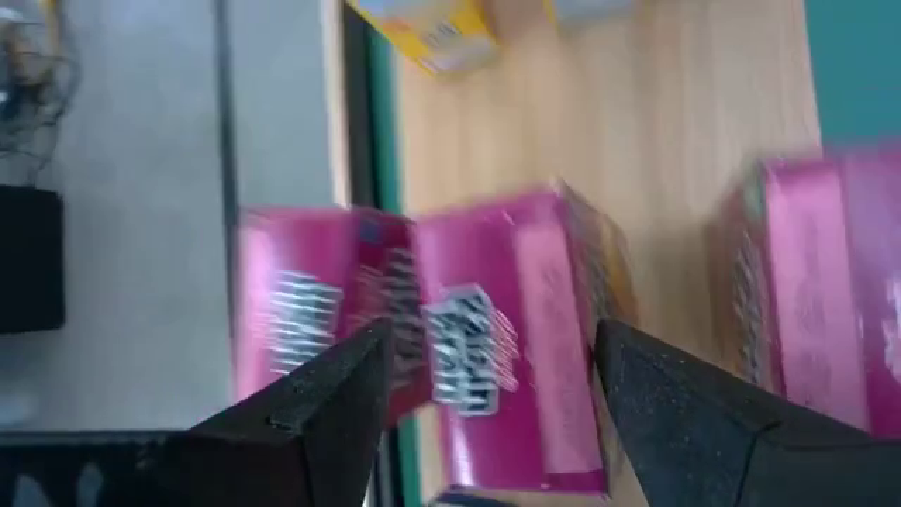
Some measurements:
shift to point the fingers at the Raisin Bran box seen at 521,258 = Right by 1 cm; up by 2 cm
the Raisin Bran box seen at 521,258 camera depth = 10 cm
